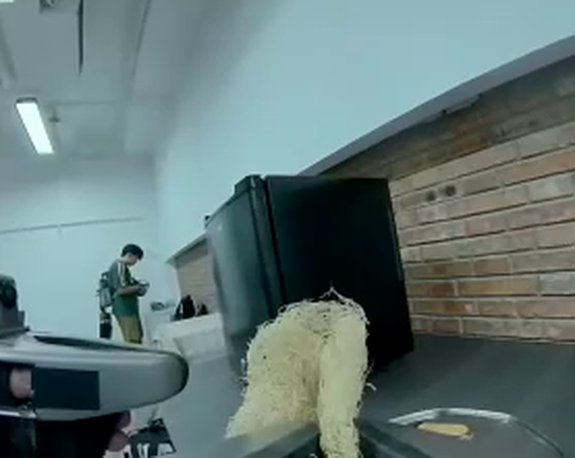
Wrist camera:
### If you measured straight from the surface at 414,247 to the scrubber at 304,361 with a ruler, what would you get?
approximately 95.1 centimetres

### Which is closest to the camera between the surface at 260,295 and the scrubber at 304,361?
the scrubber at 304,361

### Does the gap between the lens and the surface at 69,380 exceed 24 centimetres?
no

